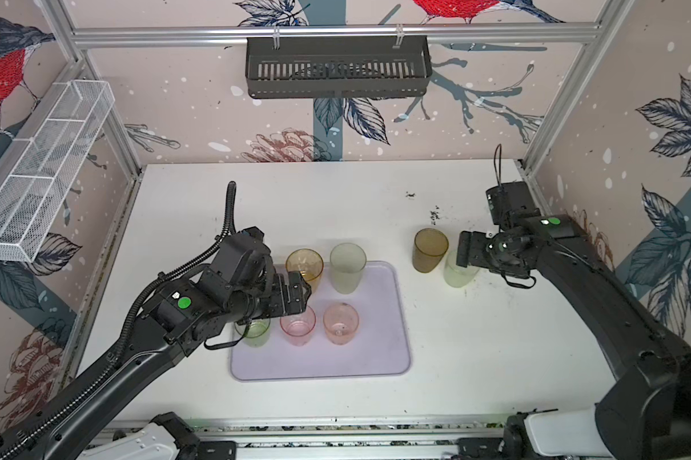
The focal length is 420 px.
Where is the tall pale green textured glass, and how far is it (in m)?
(346, 270), 0.935 m
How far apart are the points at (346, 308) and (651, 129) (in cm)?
68.9
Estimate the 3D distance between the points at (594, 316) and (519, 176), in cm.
72.7
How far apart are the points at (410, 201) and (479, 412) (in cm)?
54.1
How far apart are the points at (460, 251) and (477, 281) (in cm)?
25.1
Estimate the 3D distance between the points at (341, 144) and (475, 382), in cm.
70.0
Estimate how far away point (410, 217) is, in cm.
111.4
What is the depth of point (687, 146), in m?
0.722
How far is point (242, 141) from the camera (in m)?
1.212
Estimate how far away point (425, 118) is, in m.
1.159
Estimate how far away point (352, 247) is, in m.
0.916
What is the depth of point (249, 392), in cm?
83.3
